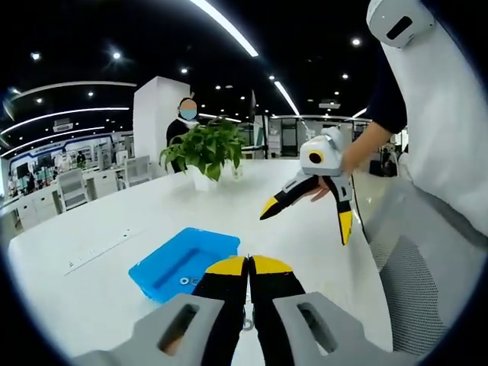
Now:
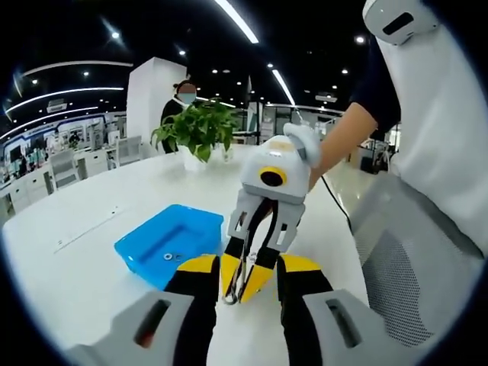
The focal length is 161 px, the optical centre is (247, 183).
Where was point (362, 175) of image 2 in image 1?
[372, 179]
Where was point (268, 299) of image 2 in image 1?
hidden
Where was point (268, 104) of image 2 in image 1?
[272, 116]
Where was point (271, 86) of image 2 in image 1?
[274, 98]
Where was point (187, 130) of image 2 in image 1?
[195, 150]
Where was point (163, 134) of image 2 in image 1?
[172, 155]
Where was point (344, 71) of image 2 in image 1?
[344, 76]
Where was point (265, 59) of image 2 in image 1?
[266, 72]
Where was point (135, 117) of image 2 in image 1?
[142, 136]
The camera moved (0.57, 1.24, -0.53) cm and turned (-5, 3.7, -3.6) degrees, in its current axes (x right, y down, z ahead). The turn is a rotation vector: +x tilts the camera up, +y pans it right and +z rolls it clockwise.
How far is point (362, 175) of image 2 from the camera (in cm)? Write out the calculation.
Match in image 1: (372, 179)
Lens distortion: too large to triangulate
Depth: about 404.0 cm
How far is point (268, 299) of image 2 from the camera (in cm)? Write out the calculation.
Match in image 1: hidden, so can't triangulate
Depth: about 17.6 cm
